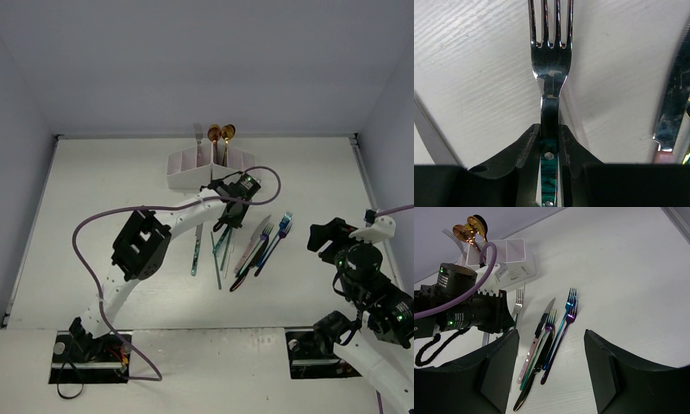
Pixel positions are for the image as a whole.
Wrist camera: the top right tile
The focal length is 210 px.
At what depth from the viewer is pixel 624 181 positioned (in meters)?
0.032

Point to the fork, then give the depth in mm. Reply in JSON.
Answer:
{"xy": [550, 71], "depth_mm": 129}

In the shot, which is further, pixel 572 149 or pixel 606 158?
pixel 606 158

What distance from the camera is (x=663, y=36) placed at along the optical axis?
0.132 m

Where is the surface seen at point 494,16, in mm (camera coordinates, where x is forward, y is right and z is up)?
(136, -36, 55)

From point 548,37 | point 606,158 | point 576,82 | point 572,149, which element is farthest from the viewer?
point 606,158

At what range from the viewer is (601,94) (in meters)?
0.150

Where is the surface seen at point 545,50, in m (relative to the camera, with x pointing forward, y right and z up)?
(0.127, -0.004, 0.032)

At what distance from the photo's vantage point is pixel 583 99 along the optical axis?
0.152 metres

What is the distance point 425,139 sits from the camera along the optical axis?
0.175m

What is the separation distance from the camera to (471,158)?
179 mm

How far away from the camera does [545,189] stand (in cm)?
13.8

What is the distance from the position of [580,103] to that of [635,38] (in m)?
0.056

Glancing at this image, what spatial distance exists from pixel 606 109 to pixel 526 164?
0.090m

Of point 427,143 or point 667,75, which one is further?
point 427,143

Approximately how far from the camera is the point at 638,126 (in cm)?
15.7

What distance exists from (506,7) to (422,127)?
11.5cm

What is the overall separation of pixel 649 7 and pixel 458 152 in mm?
175
